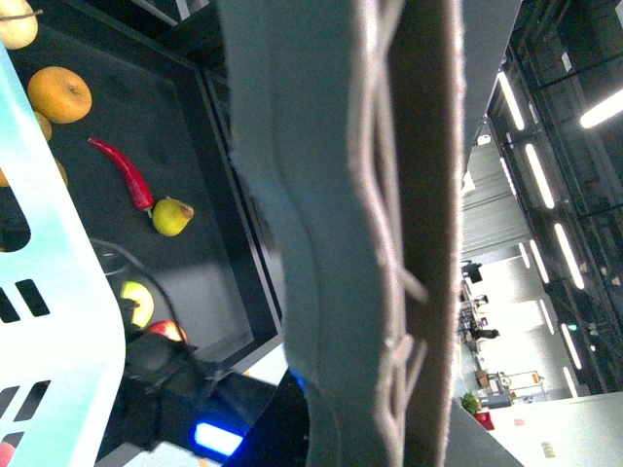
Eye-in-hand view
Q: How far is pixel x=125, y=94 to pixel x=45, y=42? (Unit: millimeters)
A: About 157 millimeters.
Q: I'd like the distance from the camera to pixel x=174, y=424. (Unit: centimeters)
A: About 30.8 centimeters.
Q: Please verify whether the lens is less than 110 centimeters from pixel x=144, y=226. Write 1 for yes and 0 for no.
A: 1
